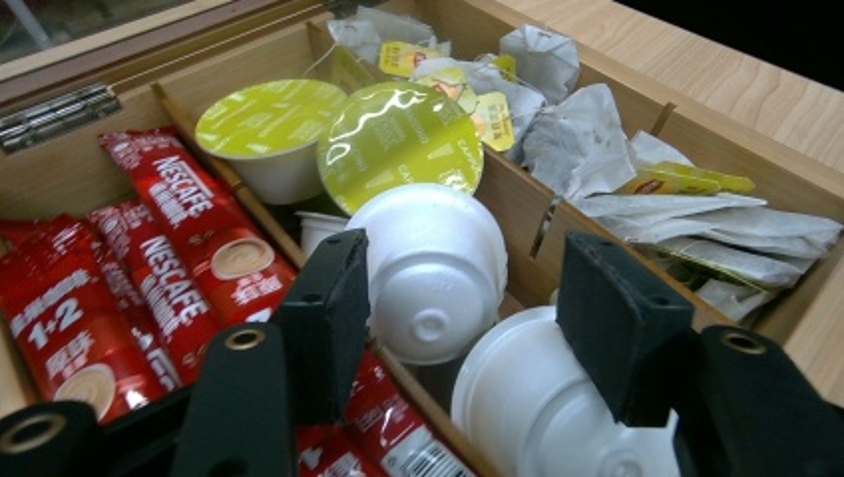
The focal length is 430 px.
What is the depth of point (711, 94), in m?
0.286
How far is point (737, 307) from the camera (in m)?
0.128
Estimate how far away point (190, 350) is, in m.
0.104
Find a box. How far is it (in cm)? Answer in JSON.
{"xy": [60, 173], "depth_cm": 15.9}
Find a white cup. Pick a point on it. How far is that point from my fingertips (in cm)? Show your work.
Where the fingertips would meet: at (458, 267), depth ≈ 11.4 cm
White cup: at (434, 253), depth ≈ 10.9 cm
Ahead = object depth - fingertip depth = 10.9 - 11.4 = -0.5 cm
Right of the fingertips ≈ -0.6 cm
Down from the fingertips ≈ -0.4 cm
Distance = √(ahead² + right² + down²) = √((-0.5)² + (-0.6)² + (-0.4)²) = 0.9 cm
